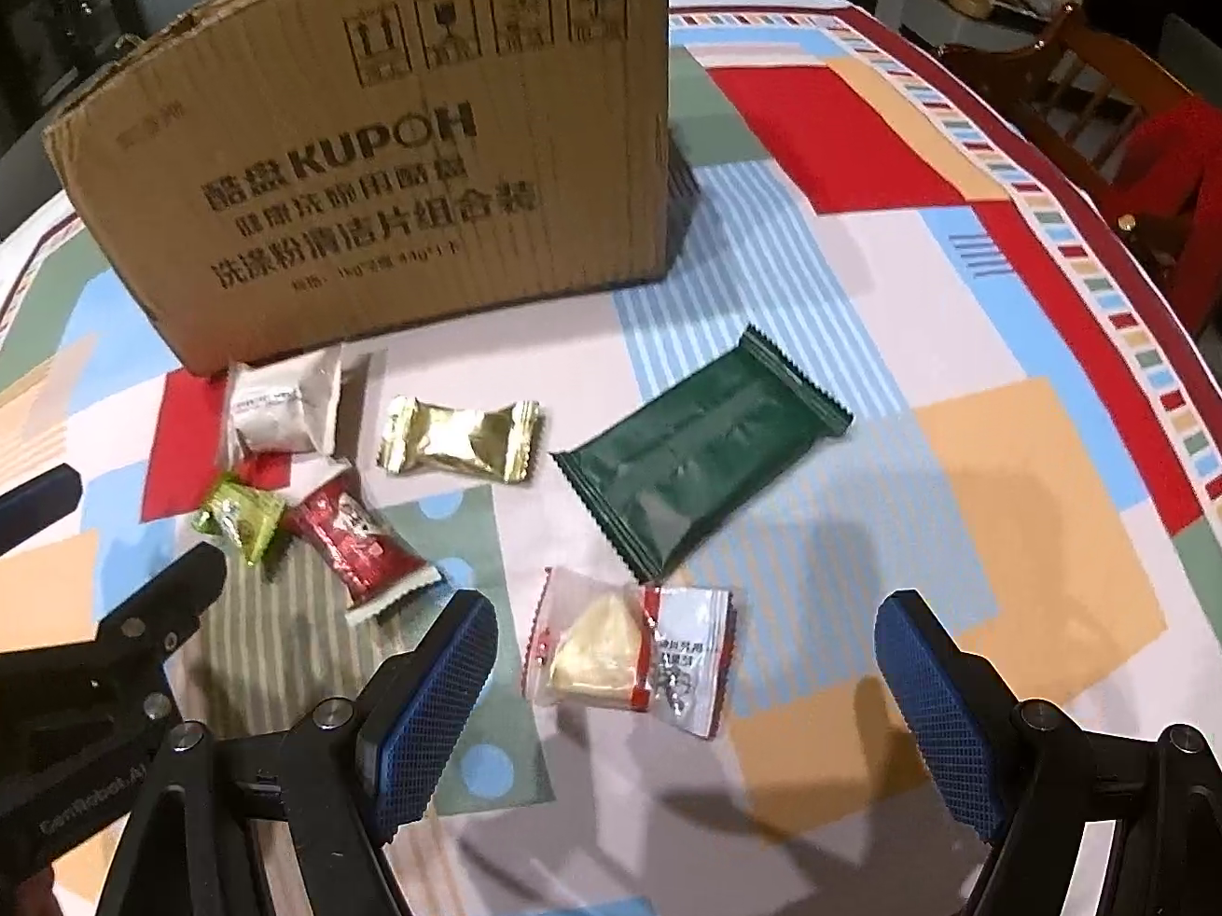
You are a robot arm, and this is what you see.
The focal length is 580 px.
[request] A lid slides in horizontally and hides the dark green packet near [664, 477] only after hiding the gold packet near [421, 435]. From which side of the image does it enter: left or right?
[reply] left
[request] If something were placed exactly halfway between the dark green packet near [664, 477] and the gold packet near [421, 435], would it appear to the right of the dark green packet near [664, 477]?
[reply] no
